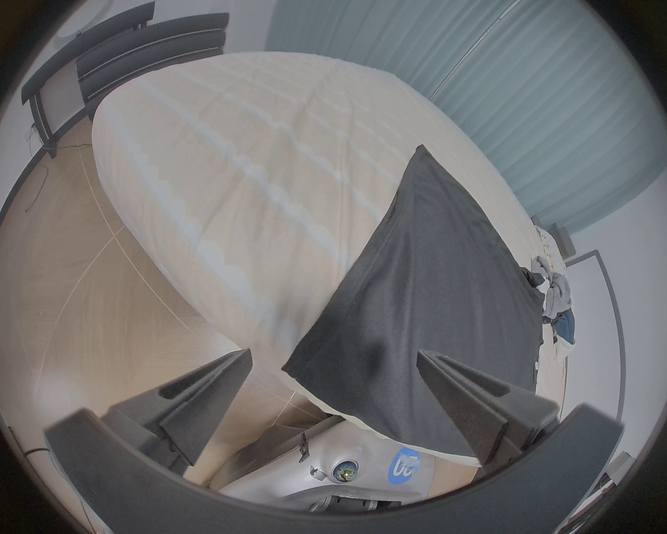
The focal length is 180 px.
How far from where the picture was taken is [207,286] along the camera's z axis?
0.12 metres

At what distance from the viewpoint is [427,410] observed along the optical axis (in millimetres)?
130

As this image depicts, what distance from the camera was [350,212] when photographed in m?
0.17

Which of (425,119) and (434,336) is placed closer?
(434,336)

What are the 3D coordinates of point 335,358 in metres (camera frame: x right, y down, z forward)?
(0.003, 0.065, 0.120)

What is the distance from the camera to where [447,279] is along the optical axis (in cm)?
18.9

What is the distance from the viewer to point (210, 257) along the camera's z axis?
0.12 metres

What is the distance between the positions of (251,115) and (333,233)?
0.19 metres

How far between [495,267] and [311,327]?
34.1 centimetres

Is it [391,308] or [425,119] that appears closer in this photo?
[391,308]

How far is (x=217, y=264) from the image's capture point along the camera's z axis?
0.12 meters

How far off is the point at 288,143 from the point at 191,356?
21.92 inches

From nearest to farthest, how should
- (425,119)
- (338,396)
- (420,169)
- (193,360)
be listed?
1. (338,396)
2. (420,169)
3. (193,360)
4. (425,119)

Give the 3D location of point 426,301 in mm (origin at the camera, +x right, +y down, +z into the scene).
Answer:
(93, 33, 164)

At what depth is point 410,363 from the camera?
136 mm

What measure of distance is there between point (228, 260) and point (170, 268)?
65 millimetres

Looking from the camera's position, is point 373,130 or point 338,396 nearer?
point 338,396

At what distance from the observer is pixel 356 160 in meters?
0.21

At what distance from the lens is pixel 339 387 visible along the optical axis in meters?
0.12

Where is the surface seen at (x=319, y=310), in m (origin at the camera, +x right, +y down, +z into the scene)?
(-0.009, 0.032, 0.132)

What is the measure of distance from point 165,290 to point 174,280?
17.71 inches

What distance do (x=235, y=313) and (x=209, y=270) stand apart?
0.04m

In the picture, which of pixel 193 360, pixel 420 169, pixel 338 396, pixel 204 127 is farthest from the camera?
pixel 193 360
